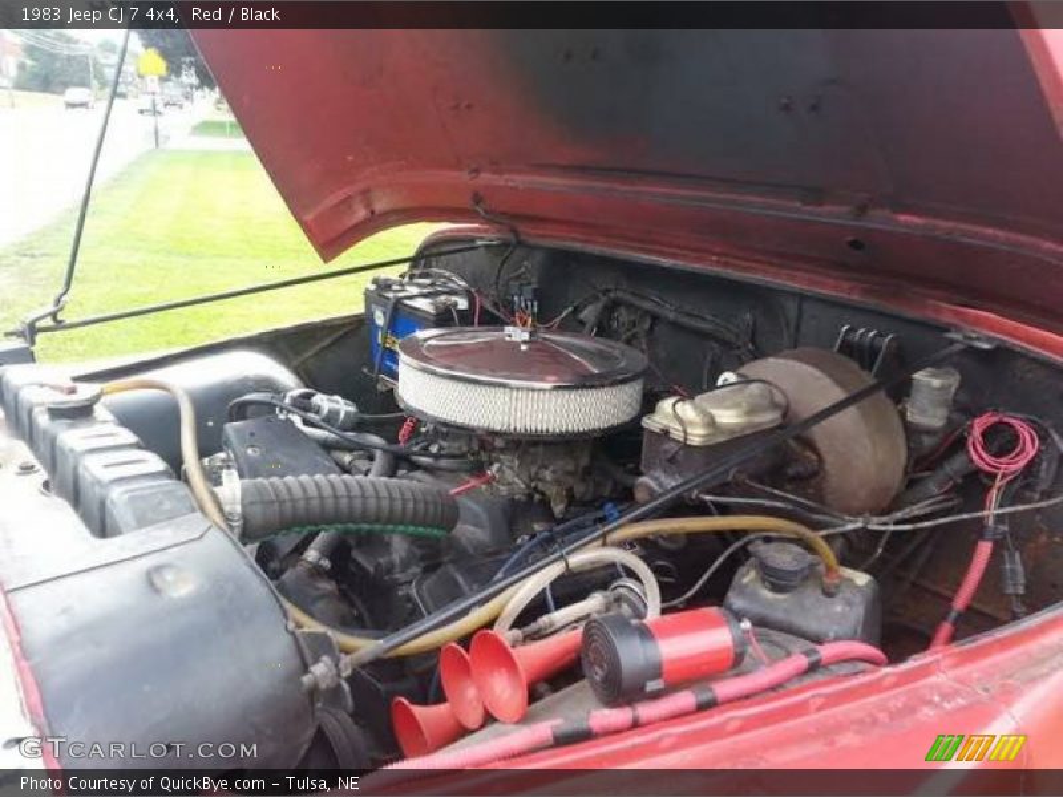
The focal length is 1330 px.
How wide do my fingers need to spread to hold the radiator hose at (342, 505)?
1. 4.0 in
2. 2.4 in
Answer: 2
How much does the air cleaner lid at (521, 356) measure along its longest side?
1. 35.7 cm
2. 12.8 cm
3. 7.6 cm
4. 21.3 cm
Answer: 1
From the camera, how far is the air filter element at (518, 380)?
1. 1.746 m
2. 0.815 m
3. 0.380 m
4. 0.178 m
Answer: 1
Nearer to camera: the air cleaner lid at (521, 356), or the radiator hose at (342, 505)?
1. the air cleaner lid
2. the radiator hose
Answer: 2
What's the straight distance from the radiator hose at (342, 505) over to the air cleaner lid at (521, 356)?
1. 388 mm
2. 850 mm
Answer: 1
